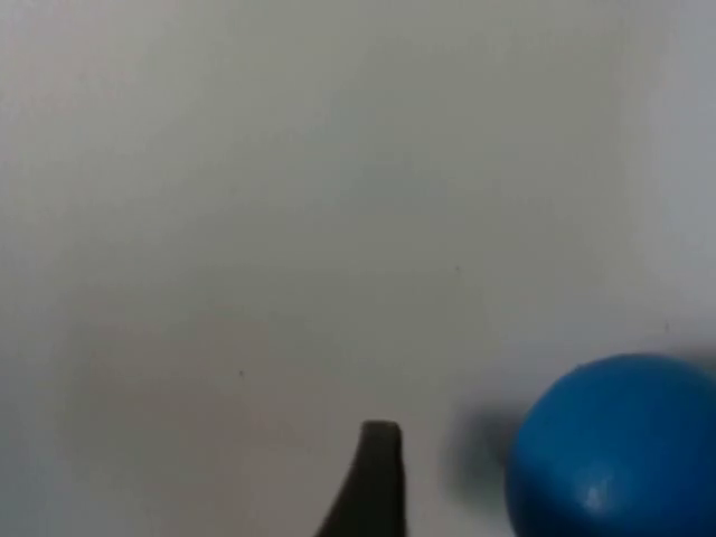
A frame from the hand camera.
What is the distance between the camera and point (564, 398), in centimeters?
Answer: ~11 cm
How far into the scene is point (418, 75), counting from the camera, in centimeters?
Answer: ~13 cm
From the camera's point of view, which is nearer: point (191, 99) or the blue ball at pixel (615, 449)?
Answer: The blue ball at pixel (615, 449)
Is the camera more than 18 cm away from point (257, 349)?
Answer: No
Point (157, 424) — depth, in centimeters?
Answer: ~14 cm
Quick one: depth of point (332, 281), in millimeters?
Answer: ~136 mm
